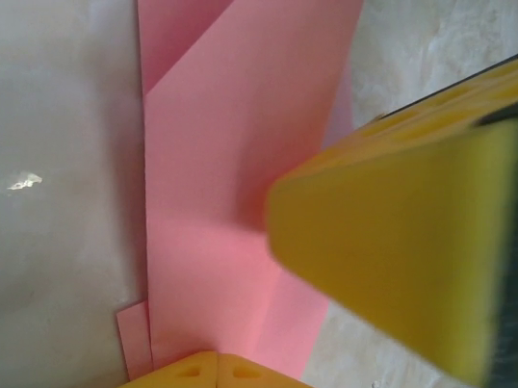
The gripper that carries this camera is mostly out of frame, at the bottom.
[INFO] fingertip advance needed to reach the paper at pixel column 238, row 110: 21 mm
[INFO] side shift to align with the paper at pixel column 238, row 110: 4 mm right
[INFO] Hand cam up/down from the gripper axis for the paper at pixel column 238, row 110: Up
